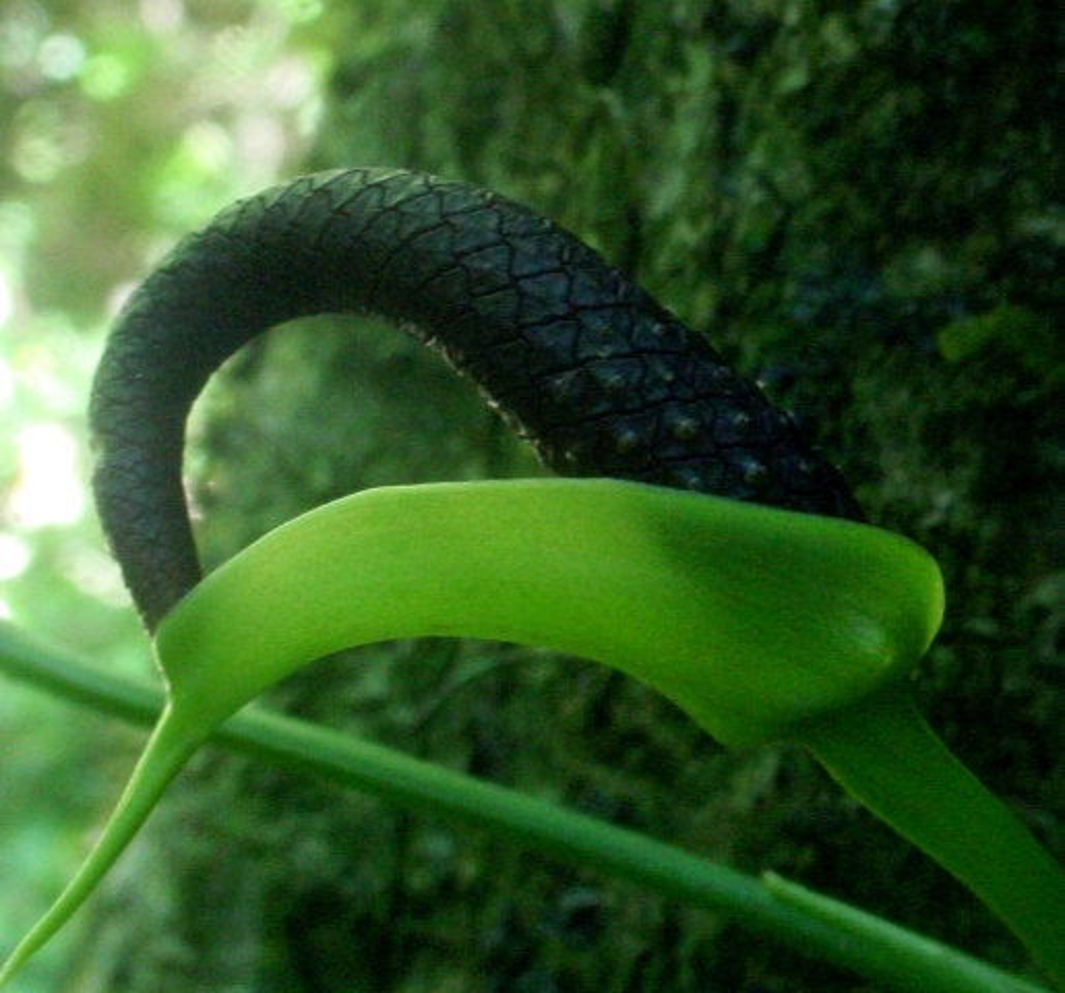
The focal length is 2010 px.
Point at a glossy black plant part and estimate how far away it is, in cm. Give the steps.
Location: (458, 307)
Endpoints: (110, 338), (793, 425)
Apparent size = √((793 − 110)² + (425 − 338)²) = 689 px
Real size ≈ 6.0 cm
Depth = focal length × real size ÷ apparent size = 2010 × 6.0 ÷ 689 = 17.5 cm
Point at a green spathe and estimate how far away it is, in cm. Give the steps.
Location: (573, 592)
Endpoints: (195, 592), (939, 605)
Apparent size = √((939 − 195)² + (605 − 592)²) = 744 px
Real size ≈ 5.5 cm
Depth = focal length × real size ÷ apparent size = 2010 × 5.5 ÷ 744 = 14.9 cm
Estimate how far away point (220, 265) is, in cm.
18.3
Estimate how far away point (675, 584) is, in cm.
15.0
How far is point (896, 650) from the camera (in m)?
0.156
